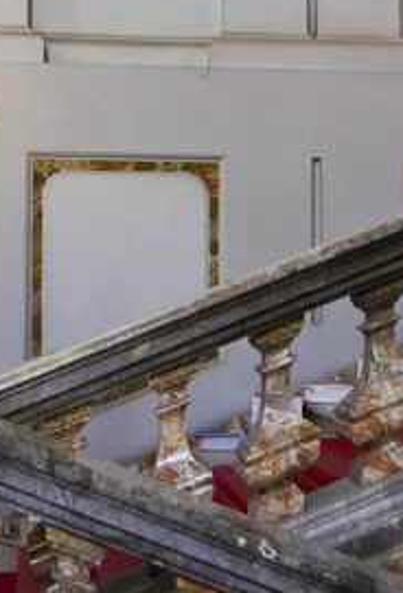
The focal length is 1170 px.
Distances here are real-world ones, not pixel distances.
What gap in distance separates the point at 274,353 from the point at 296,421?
0.53 feet

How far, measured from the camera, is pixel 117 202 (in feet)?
17.6

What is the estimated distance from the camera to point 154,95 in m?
5.36

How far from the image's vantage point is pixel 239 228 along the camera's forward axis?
5.42m

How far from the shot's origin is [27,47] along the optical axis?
17.5ft

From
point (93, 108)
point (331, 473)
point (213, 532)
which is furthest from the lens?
point (93, 108)

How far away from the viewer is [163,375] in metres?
2.64

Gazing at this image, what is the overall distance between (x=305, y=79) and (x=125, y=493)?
138 inches

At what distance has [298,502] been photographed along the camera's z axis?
2.61 m

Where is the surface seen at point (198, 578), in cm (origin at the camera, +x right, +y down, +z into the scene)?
(-1, 55, 233)

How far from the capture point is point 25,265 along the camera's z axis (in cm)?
528

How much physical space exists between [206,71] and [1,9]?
99 centimetres

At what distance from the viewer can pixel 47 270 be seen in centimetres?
532

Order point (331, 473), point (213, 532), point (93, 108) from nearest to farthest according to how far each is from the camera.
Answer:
1. point (213, 532)
2. point (331, 473)
3. point (93, 108)

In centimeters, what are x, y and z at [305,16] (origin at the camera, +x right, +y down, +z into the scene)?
(50, -134, 553)

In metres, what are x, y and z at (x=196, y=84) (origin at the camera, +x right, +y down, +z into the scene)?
(-0.02, -0.99, 5.38)

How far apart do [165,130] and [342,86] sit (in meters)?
0.86

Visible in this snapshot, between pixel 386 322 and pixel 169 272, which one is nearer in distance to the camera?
pixel 386 322

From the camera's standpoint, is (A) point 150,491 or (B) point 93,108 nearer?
(A) point 150,491

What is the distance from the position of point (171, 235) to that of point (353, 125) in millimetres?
996

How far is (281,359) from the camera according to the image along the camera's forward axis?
2.63 meters

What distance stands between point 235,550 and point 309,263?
0.63m

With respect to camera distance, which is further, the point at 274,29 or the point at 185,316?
the point at 274,29
